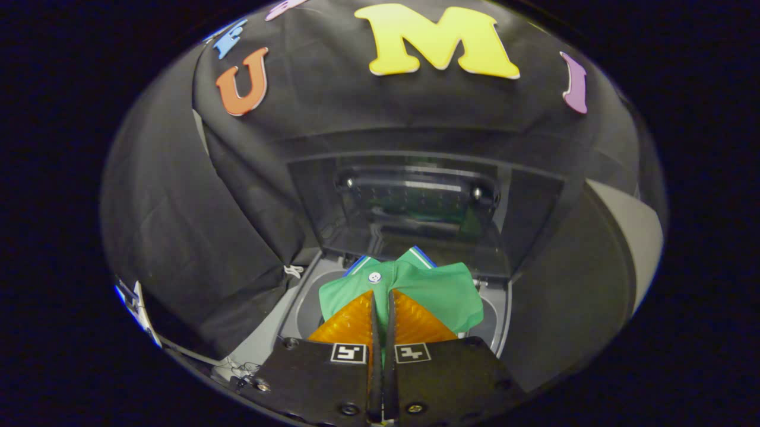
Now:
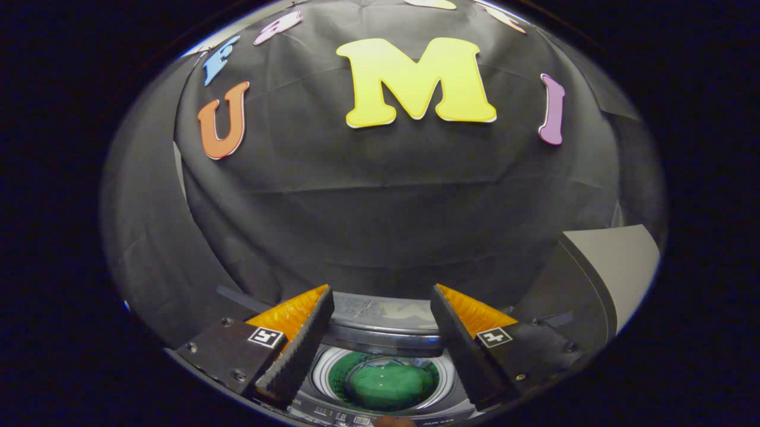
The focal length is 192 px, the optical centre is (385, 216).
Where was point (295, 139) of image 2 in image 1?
[320, 87]
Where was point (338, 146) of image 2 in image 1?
[363, 91]
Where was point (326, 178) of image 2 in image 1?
[352, 120]
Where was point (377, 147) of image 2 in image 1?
[402, 92]
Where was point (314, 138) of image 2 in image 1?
[340, 85]
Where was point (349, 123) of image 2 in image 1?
[373, 71]
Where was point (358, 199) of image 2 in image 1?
[383, 140]
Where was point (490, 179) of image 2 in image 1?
[514, 130]
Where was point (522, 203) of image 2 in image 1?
[544, 159]
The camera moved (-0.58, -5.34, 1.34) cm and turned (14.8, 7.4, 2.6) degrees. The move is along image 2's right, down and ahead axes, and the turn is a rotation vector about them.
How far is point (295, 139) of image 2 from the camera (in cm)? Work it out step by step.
In image 1: (320, 87)
Lens distortion: too large to triangulate
Depth by eye: about 42.9 cm
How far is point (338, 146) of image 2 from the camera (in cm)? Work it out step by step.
In image 1: (363, 91)
Lens distortion: too large to triangulate
Depth by eye: about 43.4 cm
